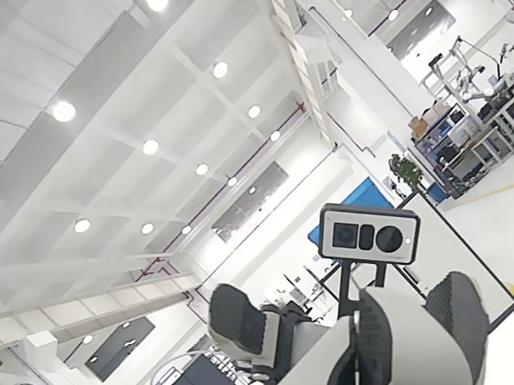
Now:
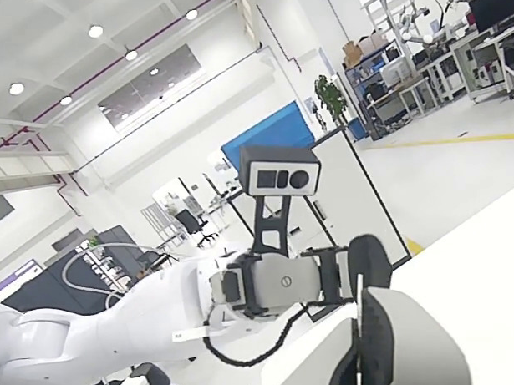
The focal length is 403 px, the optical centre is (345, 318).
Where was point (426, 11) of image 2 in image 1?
[481, 68]
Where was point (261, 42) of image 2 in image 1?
[336, 142]
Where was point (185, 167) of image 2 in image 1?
[287, 263]
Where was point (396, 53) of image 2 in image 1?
[460, 114]
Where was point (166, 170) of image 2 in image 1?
[272, 269]
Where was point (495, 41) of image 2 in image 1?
out of view
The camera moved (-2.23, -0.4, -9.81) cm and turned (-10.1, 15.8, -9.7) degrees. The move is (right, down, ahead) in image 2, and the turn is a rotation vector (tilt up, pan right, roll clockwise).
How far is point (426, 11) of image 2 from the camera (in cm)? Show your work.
Same point in image 1: (481, 68)
Lens distortion: too large to triangulate
Depth by eye: about 562.3 cm
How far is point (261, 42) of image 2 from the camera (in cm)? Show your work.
Same point in image 1: (336, 142)
Lens distortion: too large to triangulate
Depth by eye: about 593.9 cm
